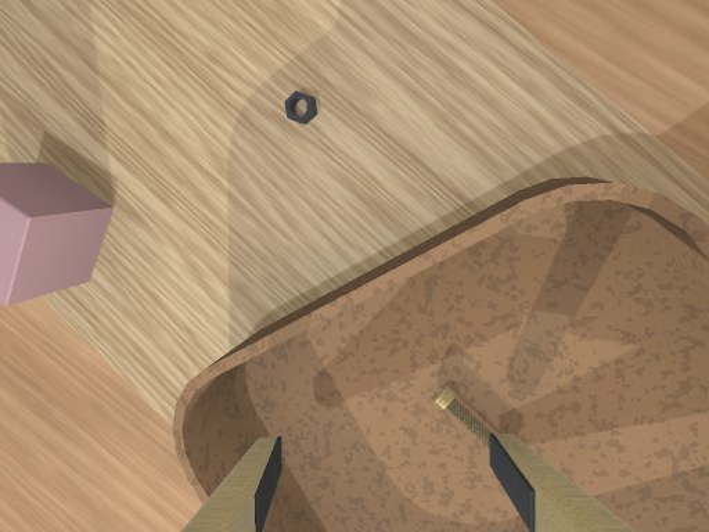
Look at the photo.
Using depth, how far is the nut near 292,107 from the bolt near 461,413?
4.8 in.
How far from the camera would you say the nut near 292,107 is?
6.5 in.
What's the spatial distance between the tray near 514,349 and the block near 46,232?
6.8 in.
